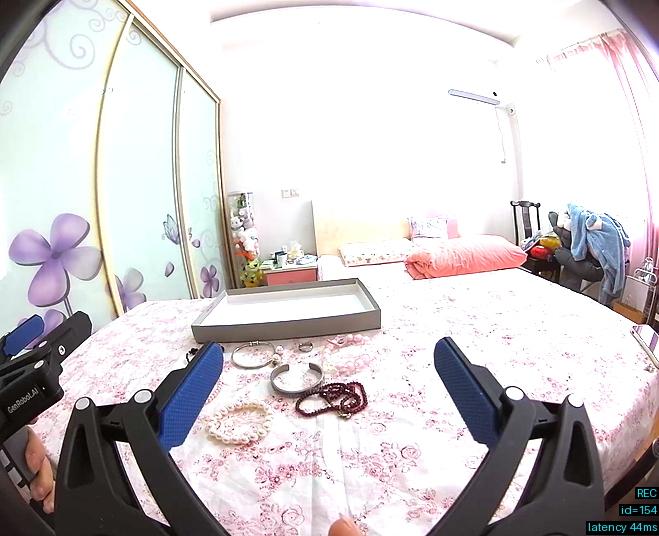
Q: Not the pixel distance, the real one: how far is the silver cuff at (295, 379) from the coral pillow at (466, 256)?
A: 127 cm
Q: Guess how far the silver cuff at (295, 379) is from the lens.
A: 29 cm
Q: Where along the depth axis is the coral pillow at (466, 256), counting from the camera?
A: 126 cm
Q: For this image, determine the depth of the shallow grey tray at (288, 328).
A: 39 cm
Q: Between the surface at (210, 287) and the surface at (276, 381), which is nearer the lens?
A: the surface at (276, 381)
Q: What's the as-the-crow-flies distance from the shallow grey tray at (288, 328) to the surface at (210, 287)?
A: 175 cm
